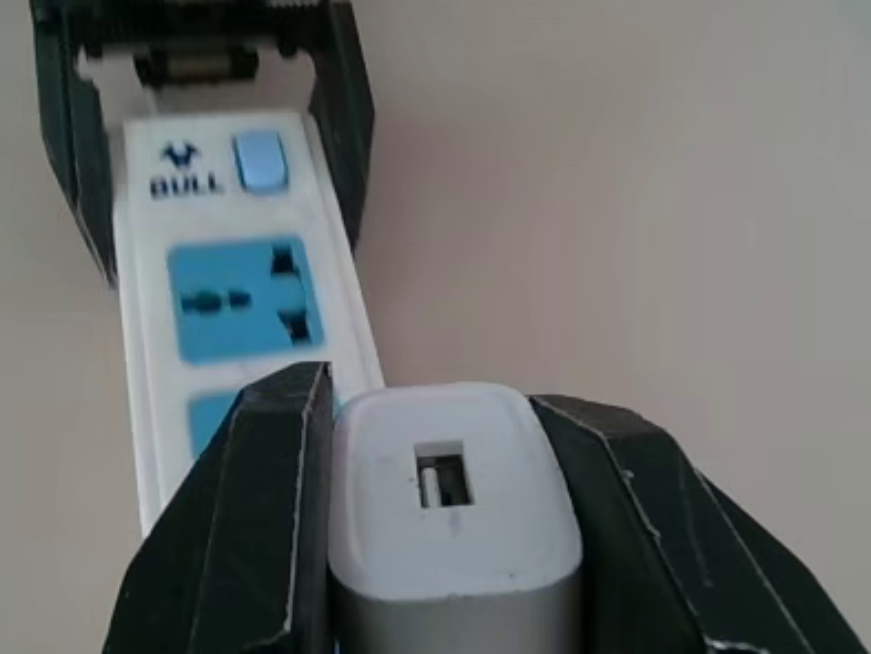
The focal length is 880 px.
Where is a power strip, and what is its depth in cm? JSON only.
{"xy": [236, 276], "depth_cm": 21.3}
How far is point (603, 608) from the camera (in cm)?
7.2
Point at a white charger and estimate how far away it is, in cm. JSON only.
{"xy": [453, 526], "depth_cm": 7.7}
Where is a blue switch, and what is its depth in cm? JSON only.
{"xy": [260, 158], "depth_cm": 23.3}
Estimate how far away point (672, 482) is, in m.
0.072
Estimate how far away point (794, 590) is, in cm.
6.3
